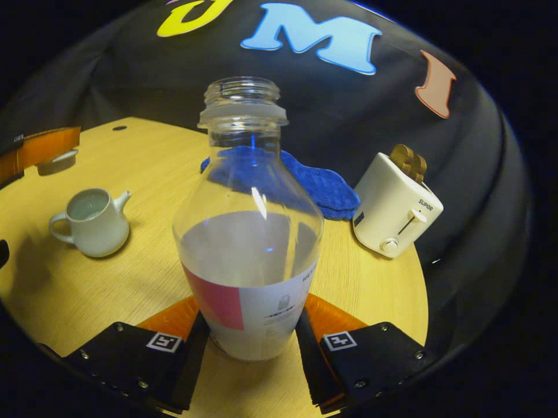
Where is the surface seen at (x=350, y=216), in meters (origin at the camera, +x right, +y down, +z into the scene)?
(0.141, 0.016, 0.344)

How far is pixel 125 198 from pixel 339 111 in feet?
1.495

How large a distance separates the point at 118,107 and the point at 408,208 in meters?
0.952

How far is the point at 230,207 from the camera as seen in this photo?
2.41 inches

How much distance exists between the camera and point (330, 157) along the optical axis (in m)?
0.440

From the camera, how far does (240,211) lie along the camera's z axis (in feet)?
0.200

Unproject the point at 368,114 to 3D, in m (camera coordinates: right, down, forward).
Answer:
(0.222, -0.251, 0.346)

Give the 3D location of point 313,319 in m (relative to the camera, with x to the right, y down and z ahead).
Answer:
(0.024, 0.075, 0.093)

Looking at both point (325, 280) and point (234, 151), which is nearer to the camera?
point (234, 151)

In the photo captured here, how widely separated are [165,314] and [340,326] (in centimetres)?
10.4

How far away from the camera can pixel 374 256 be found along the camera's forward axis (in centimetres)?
29.7

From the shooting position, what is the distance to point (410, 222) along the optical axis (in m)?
0.238

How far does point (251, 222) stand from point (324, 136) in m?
0.424

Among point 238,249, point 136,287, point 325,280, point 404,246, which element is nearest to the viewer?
point 238,249

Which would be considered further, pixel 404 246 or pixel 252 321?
pixel 404 246

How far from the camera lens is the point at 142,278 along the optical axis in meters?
0.148

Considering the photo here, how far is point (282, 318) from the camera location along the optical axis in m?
0.074

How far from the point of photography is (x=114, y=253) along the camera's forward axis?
15.2cm

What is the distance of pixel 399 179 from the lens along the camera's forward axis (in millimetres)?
239

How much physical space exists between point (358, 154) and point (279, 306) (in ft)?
1.469

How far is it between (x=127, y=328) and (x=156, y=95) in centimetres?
70.2

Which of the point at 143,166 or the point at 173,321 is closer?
the point at 173,321

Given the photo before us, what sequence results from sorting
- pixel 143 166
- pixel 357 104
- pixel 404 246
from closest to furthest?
1. pixel 404 246
2. pixel 143 166
3. pixel 357 104
